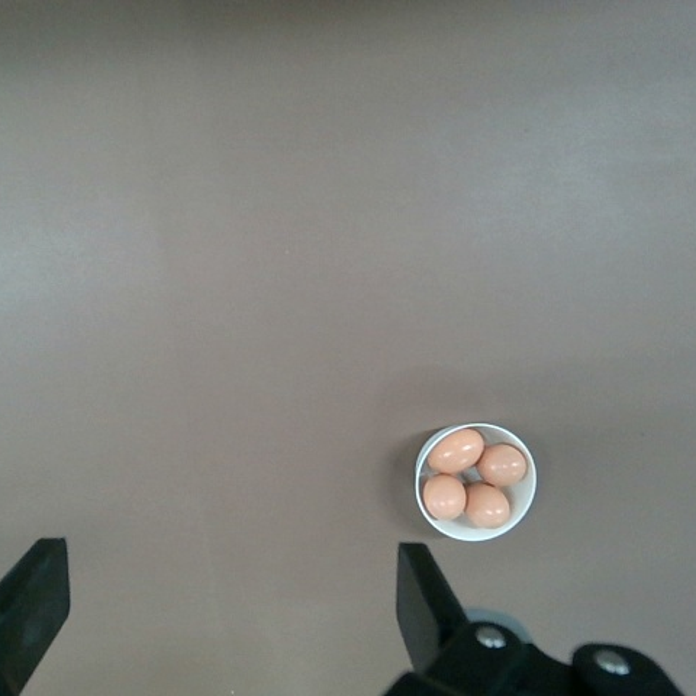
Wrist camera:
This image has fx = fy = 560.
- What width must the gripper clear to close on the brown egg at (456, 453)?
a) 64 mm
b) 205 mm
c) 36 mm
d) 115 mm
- c
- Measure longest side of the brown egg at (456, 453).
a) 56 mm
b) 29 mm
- a
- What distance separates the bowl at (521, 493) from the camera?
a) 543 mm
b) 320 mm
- a
